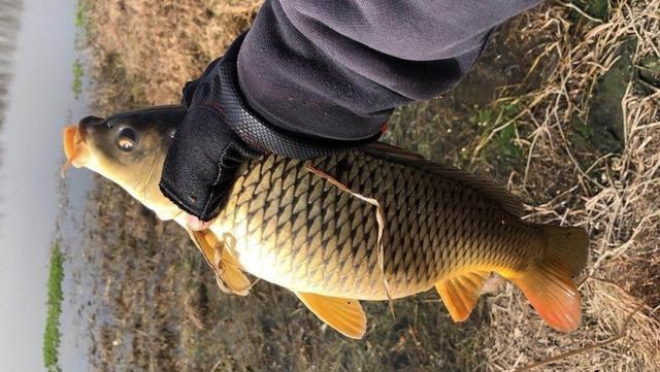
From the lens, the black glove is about eight hundred thirty-three millimetres away.
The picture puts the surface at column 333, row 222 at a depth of nine hundred fifty-five millimetres.
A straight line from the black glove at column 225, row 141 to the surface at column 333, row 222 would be one hundred sixty-eight millimetres long.
